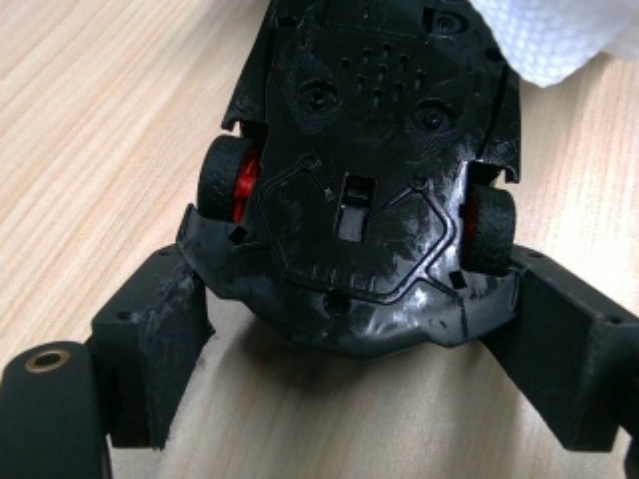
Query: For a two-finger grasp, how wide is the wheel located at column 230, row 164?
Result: Around 1.0 centimetres, I'd say.
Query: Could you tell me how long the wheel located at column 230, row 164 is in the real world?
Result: Best guess, 1.7 centimetres.
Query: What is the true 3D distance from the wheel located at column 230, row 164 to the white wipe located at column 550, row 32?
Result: Close to 9.8 centimetres.
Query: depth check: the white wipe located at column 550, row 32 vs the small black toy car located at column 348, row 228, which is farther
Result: The white wipe, I'd say.
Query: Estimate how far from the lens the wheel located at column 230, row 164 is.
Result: I'd say 8.3 centimetres.
